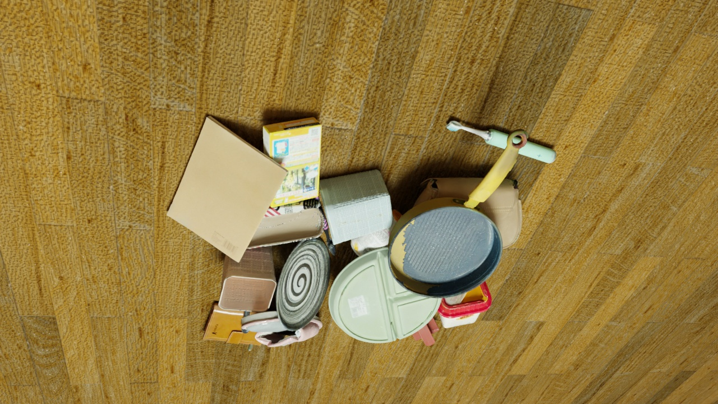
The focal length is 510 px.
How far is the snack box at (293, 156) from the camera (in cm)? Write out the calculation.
Edge pixels: (292, 120), (292, 203)
Actual size ≈ 13.3 cm
Size in the image = 203 - 120 = 83 px
Depth = focal length × actual size / size in the image = 510 × 13.3 / 83 = 81.7 cm
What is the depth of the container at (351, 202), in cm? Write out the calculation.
Edge pixels: (324, 213), (389, 194)
Actual size ≈ 11.7 cm
Size in the image = √((389 - 324)² + (213 - 194)²) = 68 px
Depth = focal length × actual size / size in the image = 510 × 11.7 / 68 = 87.8 cm
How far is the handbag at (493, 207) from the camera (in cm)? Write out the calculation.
Edge pixels: (423, 181), (521, 229)
Actual size ≈ 20.1 cm
Size in the image = √((521 - 423)² + (229 - 181)²) = 109 px
Depth = focal length × actual size / size in the image = 510 × 20.1 / 109 = 94.0 cm
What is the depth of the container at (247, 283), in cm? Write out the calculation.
Edge pixels: (255, 248), (255, 312)
Actual size ≈ 11.7 cm
Size in the image = 312 - 248 = 64 px
Depth = focal length × actual size / size in the image = 510 × 11.7 / 64 = 93.2 cm
